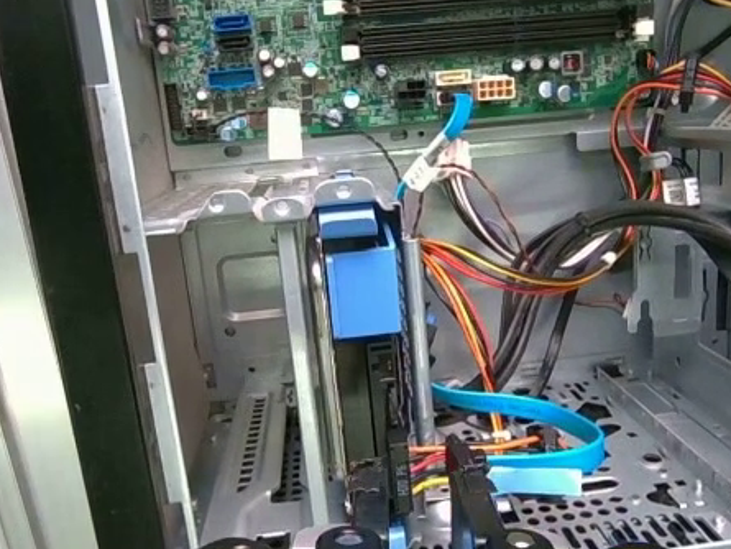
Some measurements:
Find the difference in distance from the camera, the disk at (x=354, y=276) versus the point at (x=490, y=510). Use inches. A rough figure will do. 3 in
Give me the direct distance from the disk at (x=354, y=276) to the point at (x=490, y=510). Use inches. A rough figure will do. 3 in
Let me know the depth of the point at (x=598, y=94). Use inches. A rough figure will do. 13 in
Please compare the point at (x=53, y=125) and the point at (x=363, y=133) and say which is nearer to the camera. The point at (x=53, y=125)
